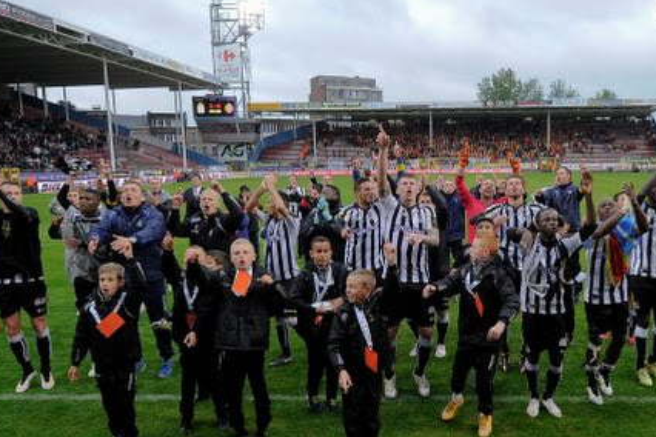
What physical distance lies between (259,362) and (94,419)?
204cm

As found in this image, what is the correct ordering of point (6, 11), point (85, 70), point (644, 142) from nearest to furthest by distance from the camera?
point (6, 11)
point (85, 70)
point (644, 142)

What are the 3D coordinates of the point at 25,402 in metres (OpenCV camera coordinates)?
(-3.12, 1.94, 6.40)

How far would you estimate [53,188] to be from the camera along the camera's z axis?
3532 cm

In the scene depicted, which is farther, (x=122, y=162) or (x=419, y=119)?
(x=419, y=119)

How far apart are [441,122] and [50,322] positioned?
60.7 m

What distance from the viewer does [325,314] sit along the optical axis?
4.96 metres

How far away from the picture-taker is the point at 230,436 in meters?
5.30

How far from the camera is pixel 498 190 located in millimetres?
9853

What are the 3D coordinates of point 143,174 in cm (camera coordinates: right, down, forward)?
(-1279, -312, 4226)

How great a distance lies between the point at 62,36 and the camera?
113 ft

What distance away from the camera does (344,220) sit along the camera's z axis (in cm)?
710

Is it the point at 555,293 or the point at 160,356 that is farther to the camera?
the point at 160,356

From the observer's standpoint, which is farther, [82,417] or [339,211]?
[339,211]

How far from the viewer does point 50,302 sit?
413 inches

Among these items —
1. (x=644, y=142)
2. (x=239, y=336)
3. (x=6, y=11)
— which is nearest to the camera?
(x=239, y=336)

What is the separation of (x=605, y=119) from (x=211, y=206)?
213ft

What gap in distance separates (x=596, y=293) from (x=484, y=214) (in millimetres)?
1697

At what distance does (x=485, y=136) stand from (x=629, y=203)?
59599 millimetres

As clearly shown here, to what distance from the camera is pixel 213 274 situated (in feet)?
16.6

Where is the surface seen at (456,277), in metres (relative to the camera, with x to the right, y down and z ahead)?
(1.21, 0.55, 5.08)

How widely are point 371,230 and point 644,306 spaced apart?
10.5 ft

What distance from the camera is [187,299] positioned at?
549 centimetres
